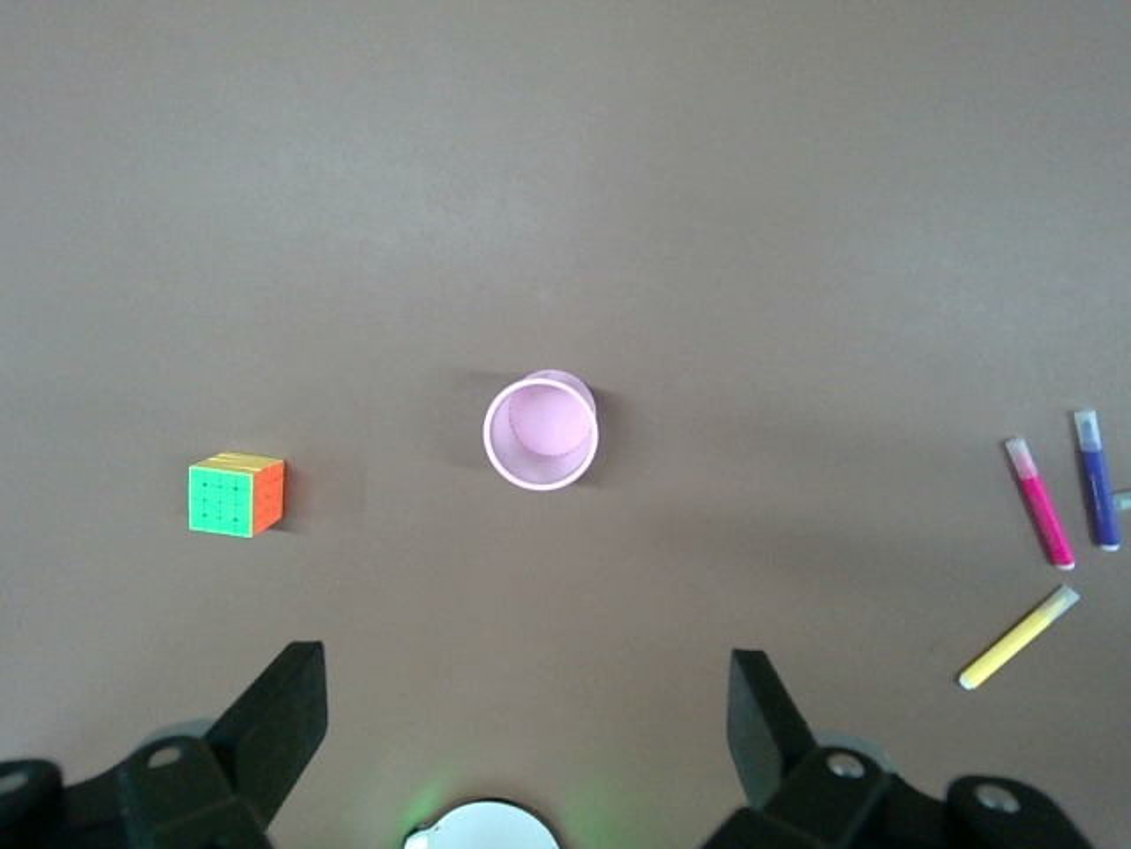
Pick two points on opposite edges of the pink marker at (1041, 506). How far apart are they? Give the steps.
True size ~ 12.9 cm
Endpoints: (1015, 439), (1066, 568)
Size in pixels = sqrt((1066 - 1015)**2 + (568 - 439)**2) = 139 px
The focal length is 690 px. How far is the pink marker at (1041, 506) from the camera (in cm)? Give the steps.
Depth = focal length * true size / size in pixels = 690 * 12.9 / 139 = 64.0 cm
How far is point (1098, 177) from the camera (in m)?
0.562
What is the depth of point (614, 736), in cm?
68.8
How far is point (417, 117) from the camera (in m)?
0.593
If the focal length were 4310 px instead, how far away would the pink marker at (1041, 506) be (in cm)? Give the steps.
Depth = focal length * true size / size in pixels = 4310 * 12.9 / 139 = 400.0 cm
